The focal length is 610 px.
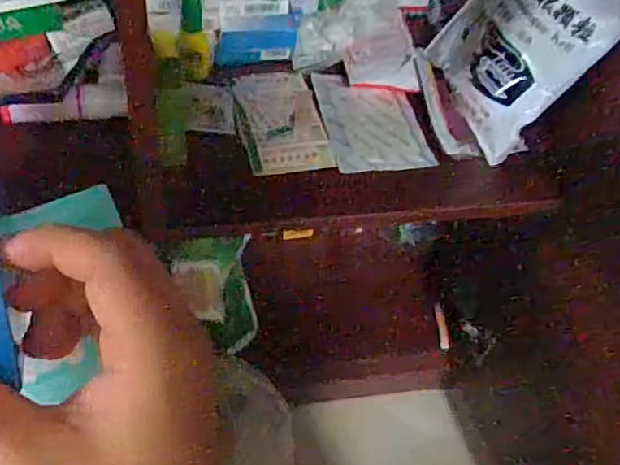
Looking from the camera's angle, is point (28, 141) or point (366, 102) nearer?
point (28, 141)

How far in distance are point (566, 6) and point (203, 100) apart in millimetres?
345

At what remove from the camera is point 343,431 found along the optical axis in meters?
1.074

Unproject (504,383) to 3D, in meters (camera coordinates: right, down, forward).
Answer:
(0.231, 0.181, 0.761)

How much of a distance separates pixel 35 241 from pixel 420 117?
0.529 m

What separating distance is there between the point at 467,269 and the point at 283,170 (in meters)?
0.320

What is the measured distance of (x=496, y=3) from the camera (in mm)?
631

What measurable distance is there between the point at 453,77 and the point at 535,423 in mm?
409

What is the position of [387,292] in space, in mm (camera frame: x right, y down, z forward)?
(94, 74, 771)

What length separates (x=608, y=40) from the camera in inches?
21.72

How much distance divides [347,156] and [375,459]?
2.111ft

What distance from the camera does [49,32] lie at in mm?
579

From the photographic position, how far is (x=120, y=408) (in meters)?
0.182

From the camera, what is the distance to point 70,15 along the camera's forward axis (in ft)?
1.897

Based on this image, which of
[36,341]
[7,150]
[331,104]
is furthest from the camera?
[331,104]

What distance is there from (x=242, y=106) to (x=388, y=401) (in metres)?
0.608

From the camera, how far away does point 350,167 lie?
604 mm

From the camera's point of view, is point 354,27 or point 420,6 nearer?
point 354,27

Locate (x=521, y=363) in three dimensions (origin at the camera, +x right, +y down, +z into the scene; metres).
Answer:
(0.238, 0.149, 0.724)

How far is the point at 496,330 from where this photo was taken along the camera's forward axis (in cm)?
76.6

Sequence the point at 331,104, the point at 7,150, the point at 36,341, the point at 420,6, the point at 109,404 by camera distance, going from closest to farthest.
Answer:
the point at 109,404
the point at 36,341
the point at 7,150
the point at 331,104
the point at 420,6

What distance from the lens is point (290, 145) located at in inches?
23.56

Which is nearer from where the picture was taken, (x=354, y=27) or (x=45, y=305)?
(x=45, y=305)
